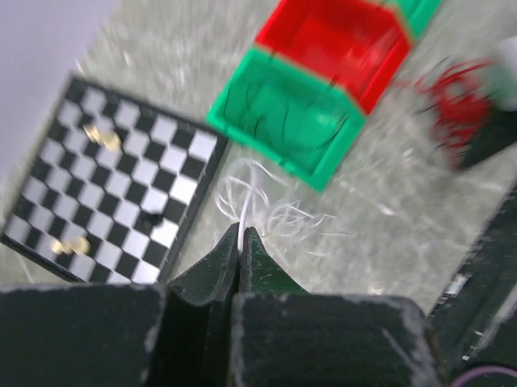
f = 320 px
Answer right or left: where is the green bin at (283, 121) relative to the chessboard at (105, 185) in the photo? right
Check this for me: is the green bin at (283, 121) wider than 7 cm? yes
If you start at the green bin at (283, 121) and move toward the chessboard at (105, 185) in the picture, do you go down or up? down
